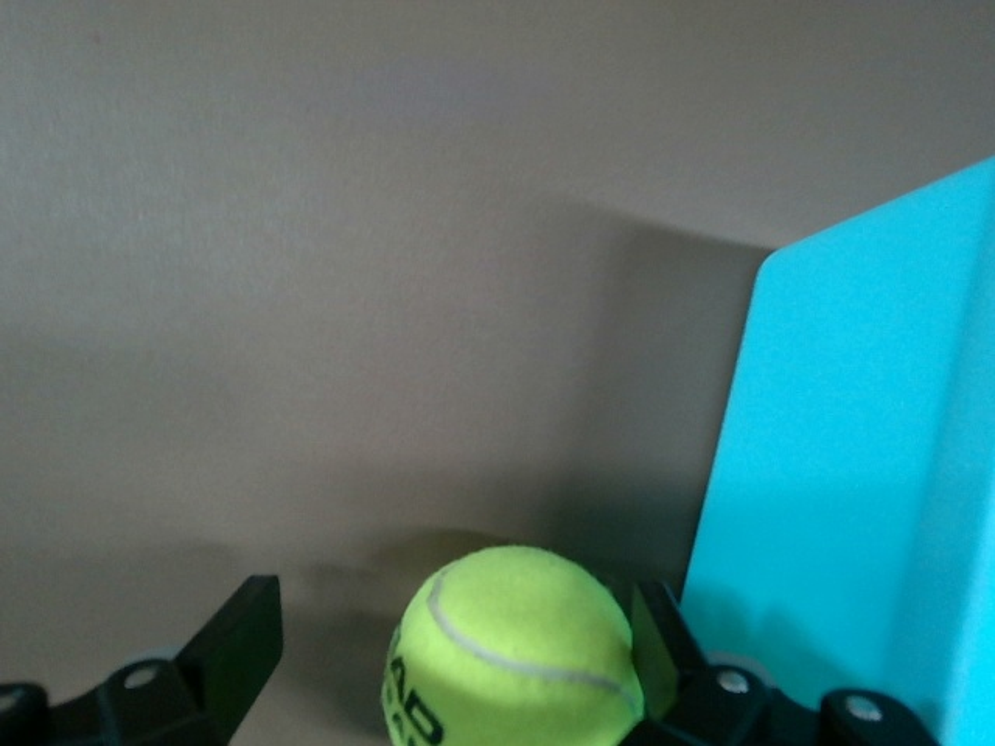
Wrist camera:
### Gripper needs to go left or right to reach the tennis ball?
Right.

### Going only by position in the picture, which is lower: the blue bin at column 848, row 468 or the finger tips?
The finger tips.

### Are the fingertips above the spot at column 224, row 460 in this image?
No.

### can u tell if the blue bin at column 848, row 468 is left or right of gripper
Right.

